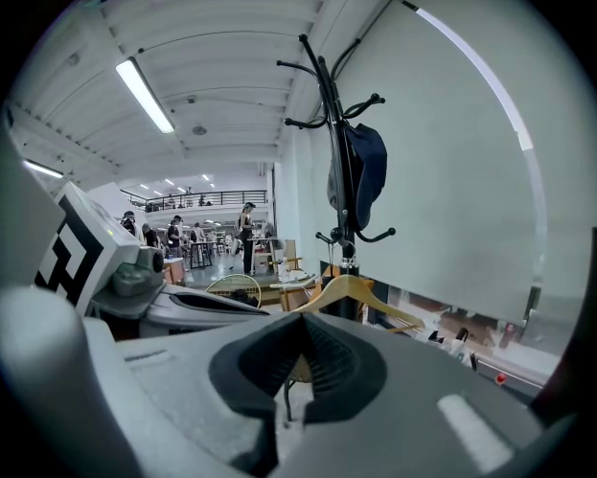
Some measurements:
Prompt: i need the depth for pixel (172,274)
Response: Around 205.1 cm.

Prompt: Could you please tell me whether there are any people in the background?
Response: Yes, there are several people in the background.

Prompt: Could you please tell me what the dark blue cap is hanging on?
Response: The dark blue cap is hanging on the black coat rack.

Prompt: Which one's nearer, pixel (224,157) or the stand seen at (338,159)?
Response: The stand seen at (338,159).

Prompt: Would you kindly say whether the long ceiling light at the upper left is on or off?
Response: It is on.

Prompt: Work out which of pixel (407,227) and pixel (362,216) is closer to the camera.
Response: Pixel (362,216).

